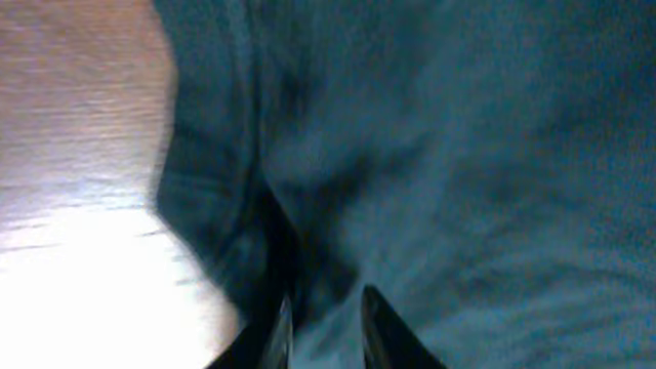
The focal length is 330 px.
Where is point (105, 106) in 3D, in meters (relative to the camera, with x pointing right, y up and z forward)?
(-0.059, 0.021, 0.086)

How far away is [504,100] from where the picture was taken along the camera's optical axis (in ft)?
0.332

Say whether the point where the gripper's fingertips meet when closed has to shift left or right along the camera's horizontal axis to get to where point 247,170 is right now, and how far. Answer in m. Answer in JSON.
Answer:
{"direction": "left", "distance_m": 0.023}

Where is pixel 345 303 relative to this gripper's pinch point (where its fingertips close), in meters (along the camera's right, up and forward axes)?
(0.007, -0.010, 0.027)

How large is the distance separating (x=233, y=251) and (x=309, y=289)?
0.098ft

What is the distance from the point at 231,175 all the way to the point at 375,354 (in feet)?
0.200

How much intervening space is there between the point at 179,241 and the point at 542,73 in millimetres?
122

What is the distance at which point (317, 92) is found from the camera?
9.3 cm

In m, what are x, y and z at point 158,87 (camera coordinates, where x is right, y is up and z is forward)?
(-0.044, 0.025, 0.086)

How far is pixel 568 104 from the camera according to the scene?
103 millimetres

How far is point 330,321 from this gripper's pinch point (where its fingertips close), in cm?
3.4

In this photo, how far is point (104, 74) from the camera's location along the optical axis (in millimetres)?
83

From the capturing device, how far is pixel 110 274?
0.356 ft

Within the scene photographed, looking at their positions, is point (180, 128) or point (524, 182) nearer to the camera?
point (180, 128)

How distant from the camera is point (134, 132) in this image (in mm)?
90

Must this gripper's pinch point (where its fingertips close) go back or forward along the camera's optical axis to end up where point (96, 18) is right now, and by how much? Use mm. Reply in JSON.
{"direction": "back", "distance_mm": 18}

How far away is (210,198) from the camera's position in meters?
0.099

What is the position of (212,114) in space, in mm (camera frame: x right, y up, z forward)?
(-32, 19, 90)

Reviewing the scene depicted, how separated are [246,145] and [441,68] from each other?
59 mm

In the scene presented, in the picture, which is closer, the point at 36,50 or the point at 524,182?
the point at 36,50

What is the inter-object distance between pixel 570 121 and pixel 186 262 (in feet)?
0.437

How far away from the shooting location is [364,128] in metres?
0.099

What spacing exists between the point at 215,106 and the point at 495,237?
10.4 centimetres

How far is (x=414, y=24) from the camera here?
8.7cm

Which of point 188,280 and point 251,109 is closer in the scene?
point 251,109
